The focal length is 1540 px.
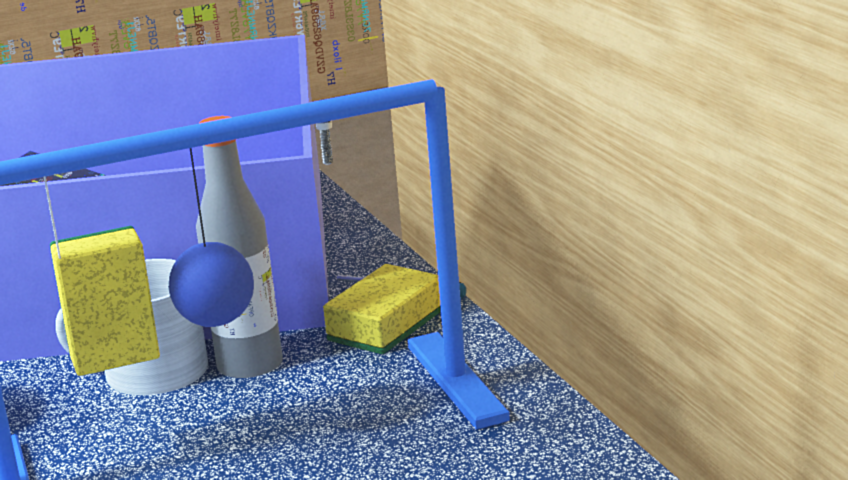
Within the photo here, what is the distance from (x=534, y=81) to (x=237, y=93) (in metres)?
0.357

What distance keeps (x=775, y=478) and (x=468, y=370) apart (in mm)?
406

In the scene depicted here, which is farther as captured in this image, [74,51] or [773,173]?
[74,51]

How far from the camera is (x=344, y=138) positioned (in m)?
4.409

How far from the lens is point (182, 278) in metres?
1.189

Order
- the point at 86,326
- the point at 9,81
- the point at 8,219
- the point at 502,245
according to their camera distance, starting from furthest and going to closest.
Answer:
1. the point at 502,245
2. the point at 9,81
3. the point at 8,219
4. the point at 86,326

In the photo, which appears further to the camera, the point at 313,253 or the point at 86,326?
the point at 313,253

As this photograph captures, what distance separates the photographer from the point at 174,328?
1.341 metres

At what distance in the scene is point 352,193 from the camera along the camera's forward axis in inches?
158.24

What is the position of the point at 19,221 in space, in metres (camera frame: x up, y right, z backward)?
(0.017, -0.363, -1.383)

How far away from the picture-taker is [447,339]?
51.39 inches

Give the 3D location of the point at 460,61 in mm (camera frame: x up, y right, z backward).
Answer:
(236, 48, -2038)

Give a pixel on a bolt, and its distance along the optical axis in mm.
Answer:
(325, 141), 1207 mm

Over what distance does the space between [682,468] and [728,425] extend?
5.32 inches

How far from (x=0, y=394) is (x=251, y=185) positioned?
0.317 meters

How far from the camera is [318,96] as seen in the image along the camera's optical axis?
4739mm

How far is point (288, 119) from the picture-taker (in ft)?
3.869

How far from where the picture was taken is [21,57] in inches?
170.59
